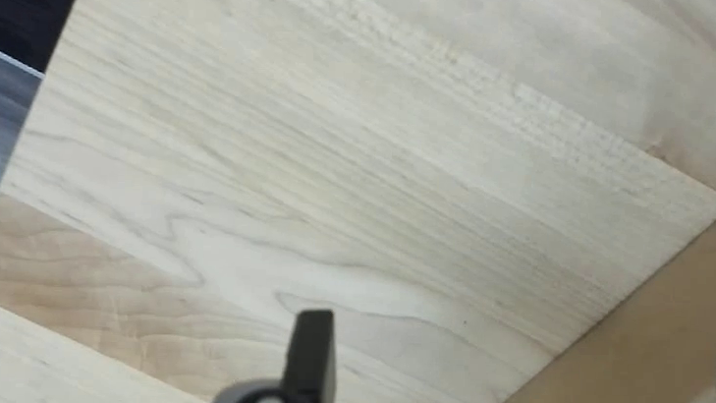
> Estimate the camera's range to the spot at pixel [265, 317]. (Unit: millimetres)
The depth is 283 mm.
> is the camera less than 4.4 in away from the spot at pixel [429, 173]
no
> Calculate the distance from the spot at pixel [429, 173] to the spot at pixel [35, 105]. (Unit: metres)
0.145 m
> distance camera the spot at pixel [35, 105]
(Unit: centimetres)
Looks like 27.2 cm.
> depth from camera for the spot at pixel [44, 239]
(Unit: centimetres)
Maybe 27.9 cm.
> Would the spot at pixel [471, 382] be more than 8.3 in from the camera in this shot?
yes
